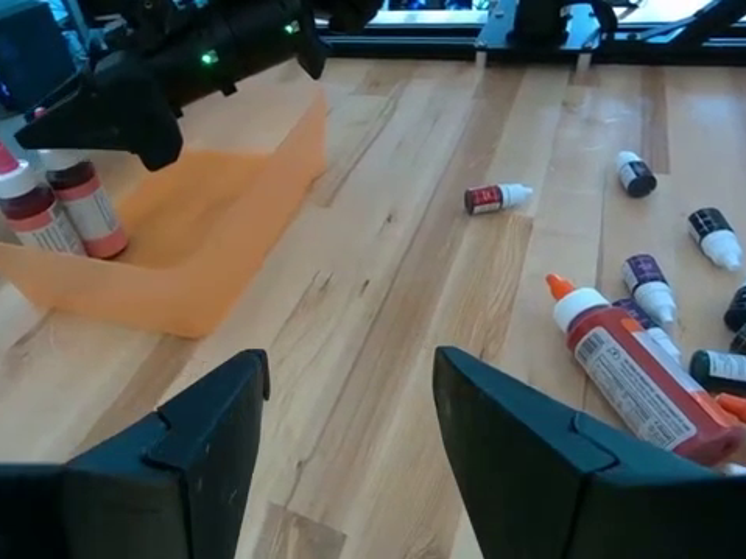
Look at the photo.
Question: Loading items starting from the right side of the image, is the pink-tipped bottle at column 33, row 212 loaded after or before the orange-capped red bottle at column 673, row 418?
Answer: after

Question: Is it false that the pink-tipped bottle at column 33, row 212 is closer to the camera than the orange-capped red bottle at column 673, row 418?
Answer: yes

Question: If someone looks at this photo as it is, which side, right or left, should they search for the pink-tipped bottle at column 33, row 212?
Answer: left

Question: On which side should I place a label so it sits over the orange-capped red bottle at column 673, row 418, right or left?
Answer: right

